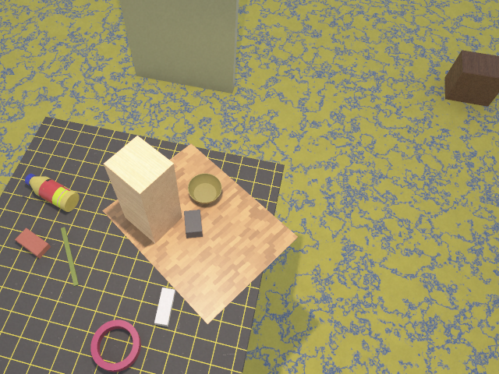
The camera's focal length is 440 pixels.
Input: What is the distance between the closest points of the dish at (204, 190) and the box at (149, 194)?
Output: around 0.046 meters
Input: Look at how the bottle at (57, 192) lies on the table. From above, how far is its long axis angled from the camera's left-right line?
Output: around 28 deg
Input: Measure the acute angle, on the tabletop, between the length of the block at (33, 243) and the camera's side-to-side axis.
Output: around 32 deg
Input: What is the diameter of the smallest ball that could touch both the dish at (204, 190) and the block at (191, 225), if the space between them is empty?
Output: around 0.020 meters
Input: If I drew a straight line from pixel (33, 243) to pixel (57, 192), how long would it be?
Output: around 0.136 meters
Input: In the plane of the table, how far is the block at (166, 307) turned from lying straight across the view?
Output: around 83 deg
